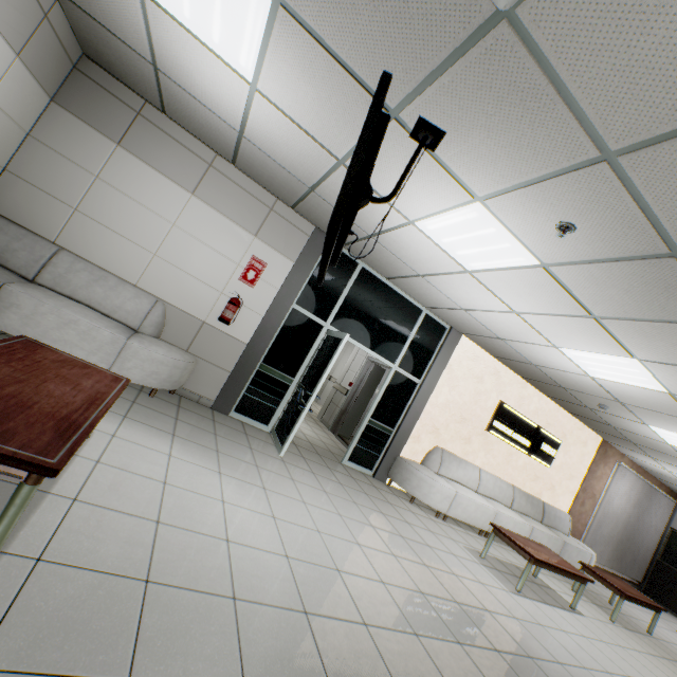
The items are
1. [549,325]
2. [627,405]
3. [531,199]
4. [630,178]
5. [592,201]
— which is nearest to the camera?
[630,178]

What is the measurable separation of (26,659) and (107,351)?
3.16 m

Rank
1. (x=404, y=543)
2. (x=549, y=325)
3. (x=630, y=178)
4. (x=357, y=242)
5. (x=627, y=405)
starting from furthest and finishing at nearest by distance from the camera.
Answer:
1. (x=627, y=405)
2. (x=357, y=242)
3. (x=549, y=325)
4. (x=404, y=543)
5. (x=630, y=178)

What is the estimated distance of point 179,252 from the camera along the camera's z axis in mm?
4785

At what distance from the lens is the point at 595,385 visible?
561 centimetres

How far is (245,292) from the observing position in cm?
520

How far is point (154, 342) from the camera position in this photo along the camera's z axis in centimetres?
428

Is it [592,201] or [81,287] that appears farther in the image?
[81,287]

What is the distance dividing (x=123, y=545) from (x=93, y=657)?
2.09ft

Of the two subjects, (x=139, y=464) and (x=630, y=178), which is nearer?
(x=630, y=178)

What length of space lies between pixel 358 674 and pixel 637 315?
12.2ft

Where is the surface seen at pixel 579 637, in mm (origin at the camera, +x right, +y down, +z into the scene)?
(3005, 3731, 4227)

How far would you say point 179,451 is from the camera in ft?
10.9

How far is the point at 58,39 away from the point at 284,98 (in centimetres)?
286

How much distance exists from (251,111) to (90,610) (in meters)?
3.98

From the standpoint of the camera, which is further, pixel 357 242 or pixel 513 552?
pixel 513 552

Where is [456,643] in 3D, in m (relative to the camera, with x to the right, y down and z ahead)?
(0.94, 2.44, 2.70)

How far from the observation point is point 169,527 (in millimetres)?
2238

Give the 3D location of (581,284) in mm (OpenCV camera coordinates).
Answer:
(2324, -521, 3240)

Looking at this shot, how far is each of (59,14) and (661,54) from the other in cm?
517

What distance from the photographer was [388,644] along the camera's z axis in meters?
2.28

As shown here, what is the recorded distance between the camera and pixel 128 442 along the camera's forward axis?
9.75 feet

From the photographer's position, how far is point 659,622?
7688 mm
